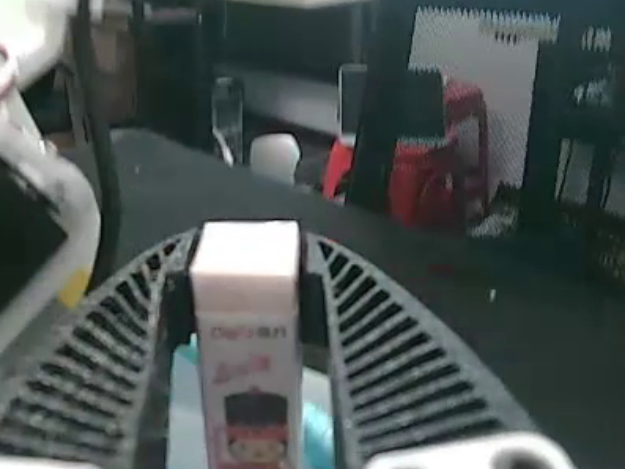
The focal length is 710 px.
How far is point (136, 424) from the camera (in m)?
0.083
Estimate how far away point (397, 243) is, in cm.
49.4
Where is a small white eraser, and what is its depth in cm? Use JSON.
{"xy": [247, 392], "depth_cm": 12.1}
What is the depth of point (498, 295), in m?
0.435
